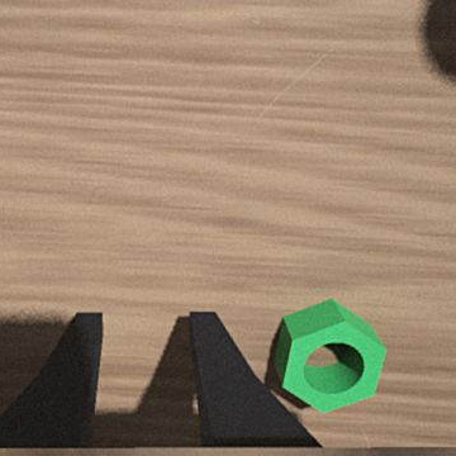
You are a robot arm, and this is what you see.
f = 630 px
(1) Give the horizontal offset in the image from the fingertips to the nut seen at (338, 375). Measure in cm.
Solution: 5.6 cm to the right, roughly.
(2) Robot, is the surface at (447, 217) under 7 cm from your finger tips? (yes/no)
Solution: No
